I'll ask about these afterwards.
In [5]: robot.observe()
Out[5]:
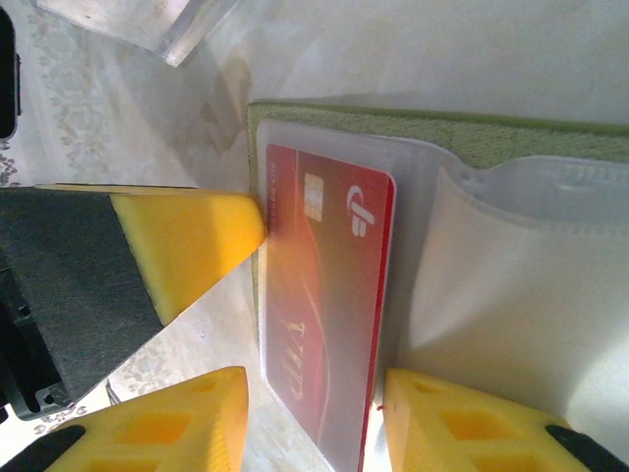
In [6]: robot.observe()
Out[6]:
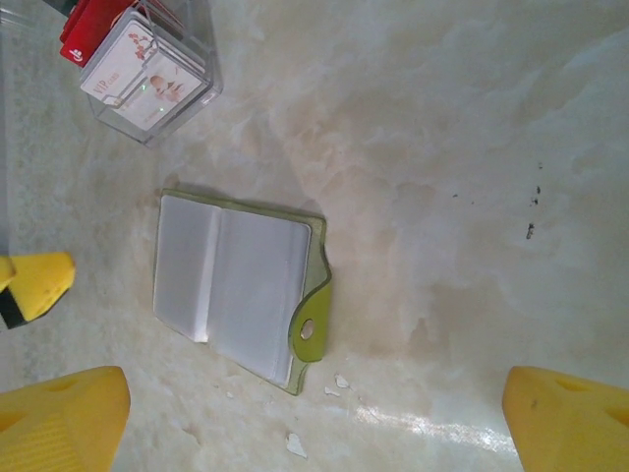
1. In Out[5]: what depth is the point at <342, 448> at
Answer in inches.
4.3
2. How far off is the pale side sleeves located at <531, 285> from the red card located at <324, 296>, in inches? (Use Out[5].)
2.0
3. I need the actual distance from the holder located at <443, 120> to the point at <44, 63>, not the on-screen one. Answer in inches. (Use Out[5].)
17.7
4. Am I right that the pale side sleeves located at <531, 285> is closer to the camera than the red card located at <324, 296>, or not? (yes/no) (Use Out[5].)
yes
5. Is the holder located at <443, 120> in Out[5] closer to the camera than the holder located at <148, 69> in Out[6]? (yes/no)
yes
